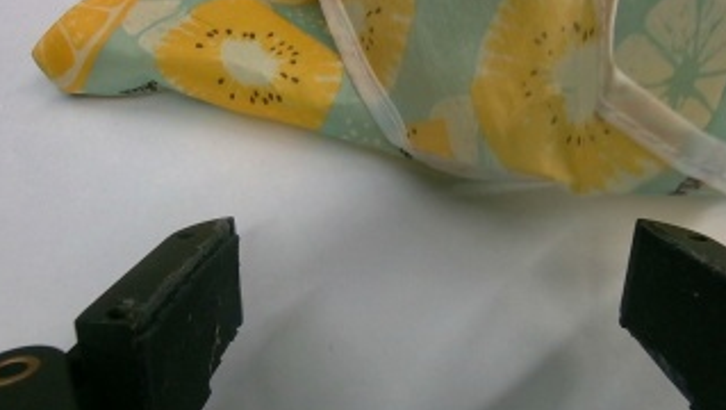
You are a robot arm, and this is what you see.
> Who's farther from the camera here, pixel (565, 78) or pixel (21, 294)?
pixel (21, 294)
> Between pixel (48, 233) and pixel (481, 365), how far is it, in inches? Just the number.
4.3
> Check whether pixel (124, 301) lies at a greater depth than pixel (481, 365). Answer yes or no.
No.
> If you stretched a string from pixel (715, 89) straight to pixel (565, 78), how long would it be, in inches? Just the number.
2.1
> How far does pixel (48, 233) lie from the point of view of this shot, in inches? Just the number.
4.9
> Is the camera more than 8.8 in away from pixel (715, 89)? Answer yes or no.
No.
> How far back from the lens is pixel (64, 158), in inches? Just the number.
5.4
